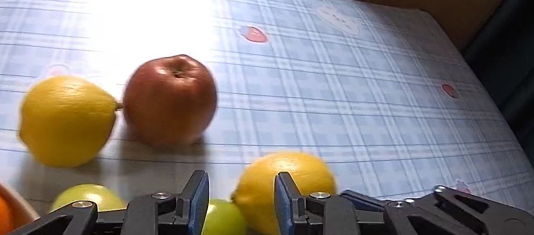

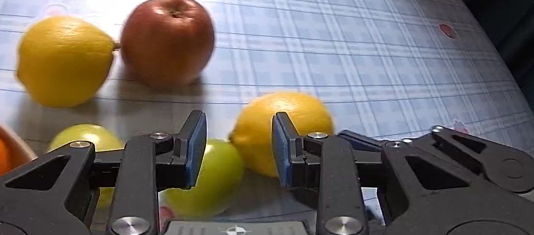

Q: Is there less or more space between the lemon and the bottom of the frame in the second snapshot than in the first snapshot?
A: more
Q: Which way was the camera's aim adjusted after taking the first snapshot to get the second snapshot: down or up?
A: down
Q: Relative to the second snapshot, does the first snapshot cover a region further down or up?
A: up
